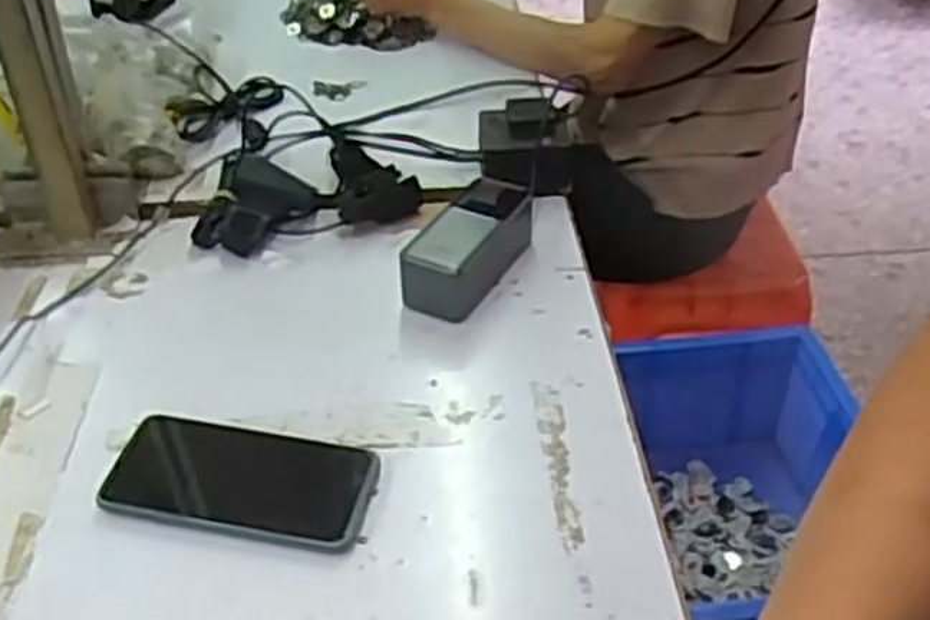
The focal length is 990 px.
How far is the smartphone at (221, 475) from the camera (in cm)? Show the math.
Edges: (114, 461), (367, 505)
Physical size across the line of sight: about 15.9 cm
Size in the image = sqrt((367 - 114)^2 + (505 - 461)^2) = 257 px
Distance from the camera = focal length * physical size / size in the image = 990 * 15.9 / 257 = 61.2 cm
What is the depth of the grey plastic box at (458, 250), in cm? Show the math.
Edges: (524, 188), (413, 310)
Physical size across the line of sight: about 12.8 cm
Size in the image = sqrt((524 - 413)^2 + (310 - 188)^2) = 165 px
Distance from the camera = focal length * physical size / size in the image = 990 * 12.8 / 165 = 76.8 cm
